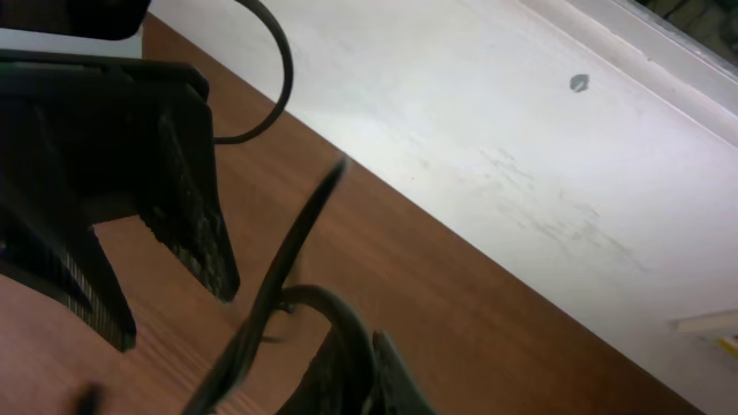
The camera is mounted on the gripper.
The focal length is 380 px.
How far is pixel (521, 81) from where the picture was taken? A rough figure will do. Roughly 40 centimetres.
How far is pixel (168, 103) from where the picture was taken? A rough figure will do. Roughly 14 centimetres.
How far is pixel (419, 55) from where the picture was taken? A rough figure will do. Roughly 44 centimetres.
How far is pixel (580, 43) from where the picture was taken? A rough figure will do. Roughly 34 centimetres.
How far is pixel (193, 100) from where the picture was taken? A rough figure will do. Roughly 15 centimetres.
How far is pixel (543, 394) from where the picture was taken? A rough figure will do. Roughly 57 centimetres.
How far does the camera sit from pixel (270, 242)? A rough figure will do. Roughly 55 centimetres.
